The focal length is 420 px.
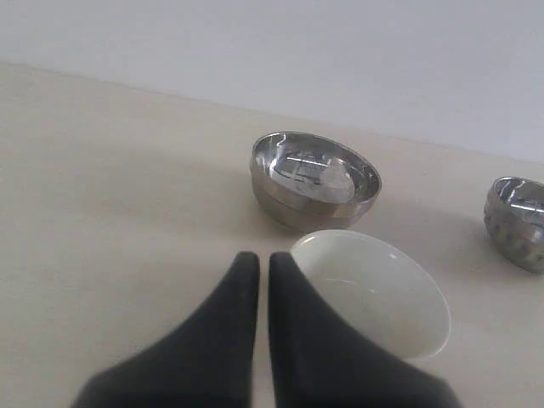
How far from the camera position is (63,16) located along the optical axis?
60.7 centimetres

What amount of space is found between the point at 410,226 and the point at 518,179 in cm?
14.2

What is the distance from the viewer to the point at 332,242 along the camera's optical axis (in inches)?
14.38

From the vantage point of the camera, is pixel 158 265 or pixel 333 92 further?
pixel 333 92

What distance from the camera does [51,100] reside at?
56.4 centimetres

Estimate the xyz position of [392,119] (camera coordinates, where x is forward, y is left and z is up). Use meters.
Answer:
(0.722, -0.210, 0.113)

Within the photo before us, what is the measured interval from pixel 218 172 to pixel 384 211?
0.674ft

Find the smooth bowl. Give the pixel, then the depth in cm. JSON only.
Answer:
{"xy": [314, 179], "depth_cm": 45.7}

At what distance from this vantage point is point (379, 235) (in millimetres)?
461

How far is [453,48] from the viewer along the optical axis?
65.2 centimetres

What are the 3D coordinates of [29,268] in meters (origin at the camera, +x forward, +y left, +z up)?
(0.326, 0.186, -0.064)

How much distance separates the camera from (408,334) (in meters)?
0.338

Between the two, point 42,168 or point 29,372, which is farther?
point 42,168

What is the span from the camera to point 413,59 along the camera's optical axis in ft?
2.169

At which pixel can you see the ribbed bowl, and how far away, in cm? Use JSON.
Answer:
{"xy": [516, 222], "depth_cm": 44.3}

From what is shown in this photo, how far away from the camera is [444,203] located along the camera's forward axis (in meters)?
0.552

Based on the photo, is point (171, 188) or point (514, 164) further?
point (514, 164)

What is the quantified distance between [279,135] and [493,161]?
1.462 ft

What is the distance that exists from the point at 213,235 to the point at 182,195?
68 millimetres

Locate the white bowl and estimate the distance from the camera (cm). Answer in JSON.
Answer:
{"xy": [374, 291], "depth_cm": 37.7}
